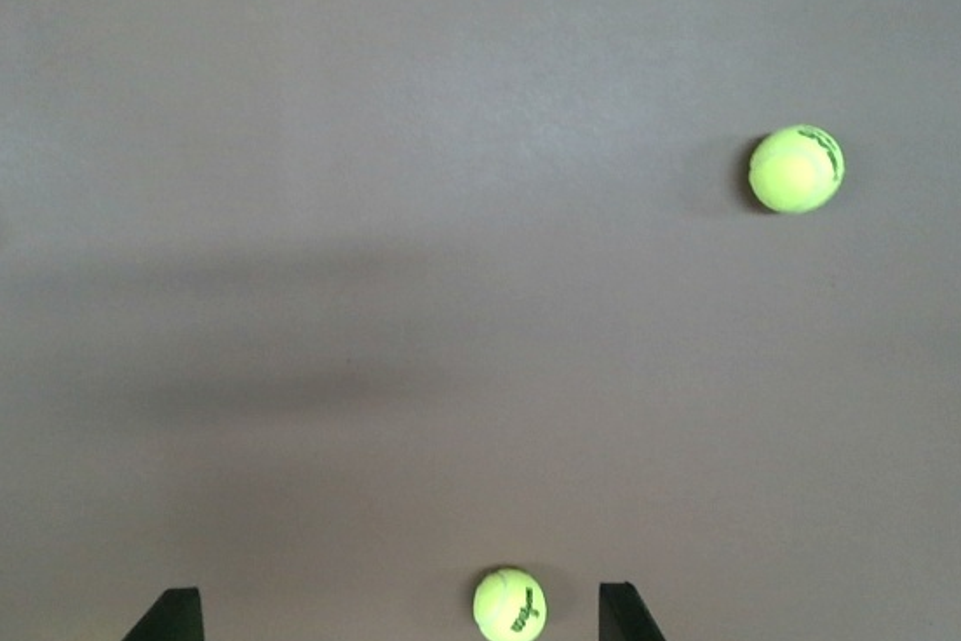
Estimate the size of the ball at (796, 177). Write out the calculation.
True span: about 6.6 cm
Endpoints: (796, 126), (796, 213)
Span in the image = 213 - 126 = 87 px
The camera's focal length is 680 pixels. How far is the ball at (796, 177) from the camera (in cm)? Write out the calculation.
Depth = focal length * true span / span in the image = 680 * 6.6 / 87 = 51.6 cm
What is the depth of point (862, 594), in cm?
66.4
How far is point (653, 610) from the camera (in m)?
0.667
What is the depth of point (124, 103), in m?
0.543
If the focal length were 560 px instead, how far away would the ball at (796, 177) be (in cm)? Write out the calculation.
Depth = focal length * true span / span in the image = 560 * 6.6 / 87 = 42.5 cm
